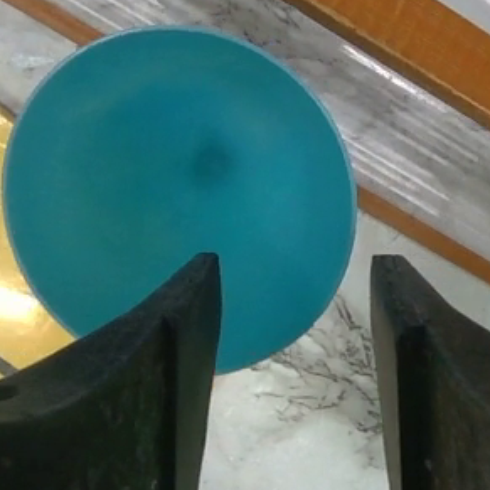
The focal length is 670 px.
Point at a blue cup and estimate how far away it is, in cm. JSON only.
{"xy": [172, 145], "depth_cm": 18.3}
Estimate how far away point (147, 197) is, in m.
0.184
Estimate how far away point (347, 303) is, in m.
0.334
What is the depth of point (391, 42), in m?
0.164
